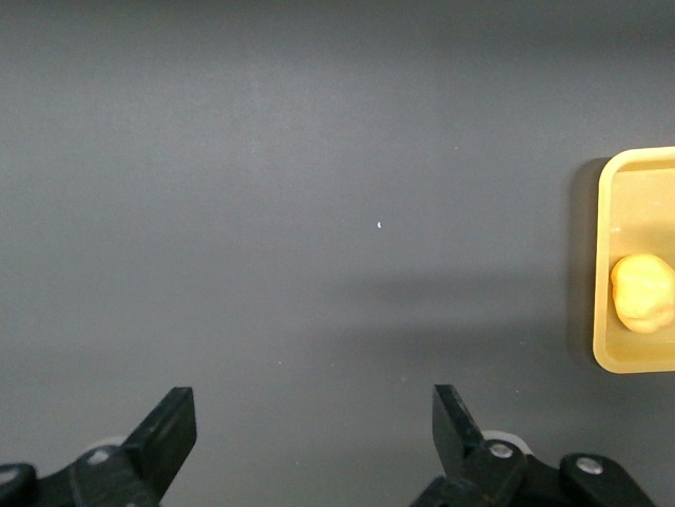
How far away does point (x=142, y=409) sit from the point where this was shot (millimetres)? 538 millimetres.
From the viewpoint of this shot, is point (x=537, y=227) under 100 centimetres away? Yes.
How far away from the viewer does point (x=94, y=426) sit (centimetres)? 54.4 centimetres.
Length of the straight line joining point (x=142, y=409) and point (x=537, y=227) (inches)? 21.9 inches.
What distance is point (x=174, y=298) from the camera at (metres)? 0.513 metres.
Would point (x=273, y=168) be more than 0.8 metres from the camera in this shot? No.
